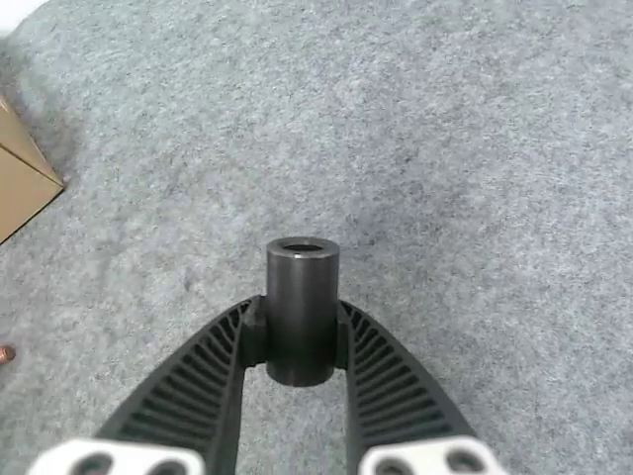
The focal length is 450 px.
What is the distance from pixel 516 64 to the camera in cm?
26.9

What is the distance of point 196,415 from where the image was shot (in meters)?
0.086

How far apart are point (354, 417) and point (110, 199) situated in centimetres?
25.6

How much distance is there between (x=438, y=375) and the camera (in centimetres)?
20.8

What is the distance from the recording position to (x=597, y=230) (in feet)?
0.721

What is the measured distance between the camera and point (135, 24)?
1.193 ft

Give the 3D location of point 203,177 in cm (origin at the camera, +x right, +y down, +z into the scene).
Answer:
(-6.9, -3.4, 28.4)

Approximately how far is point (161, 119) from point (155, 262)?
0.355ft

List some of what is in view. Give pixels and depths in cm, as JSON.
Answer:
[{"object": "black sleeve", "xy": [302, 282], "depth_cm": 12.0}]

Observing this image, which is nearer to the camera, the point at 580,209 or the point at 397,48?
the point at 580,209

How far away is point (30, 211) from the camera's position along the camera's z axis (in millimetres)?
297

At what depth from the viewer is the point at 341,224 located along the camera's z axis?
0.822ft

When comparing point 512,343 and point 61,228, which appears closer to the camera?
point 512,343

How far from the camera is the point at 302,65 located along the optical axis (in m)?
0.306

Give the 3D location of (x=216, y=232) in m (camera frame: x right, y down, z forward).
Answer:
(-0.057, 0.000, 0.266)

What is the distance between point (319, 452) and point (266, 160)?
0.165 metres

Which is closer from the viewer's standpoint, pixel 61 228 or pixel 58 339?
pixel 58 339

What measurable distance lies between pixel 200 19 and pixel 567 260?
30.5 centimetres
